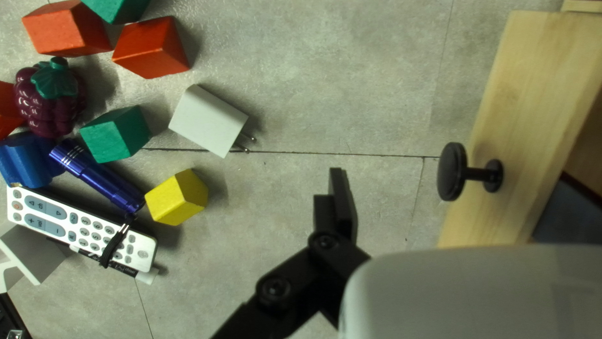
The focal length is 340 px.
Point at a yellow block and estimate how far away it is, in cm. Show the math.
Pixel: (176, 196)
Endpoints: (165, 180), (189, 218)
Size in pixels = √((189 − 165)² + (218 − 180)²) = 45 px
True size ≈ 4.1 cm
Depth = focal length × true size / size in pixels = 340 × 4.1 / 45 = 31.0 cm
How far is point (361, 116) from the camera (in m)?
0.29
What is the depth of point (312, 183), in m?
0.32
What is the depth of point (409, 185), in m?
0.31
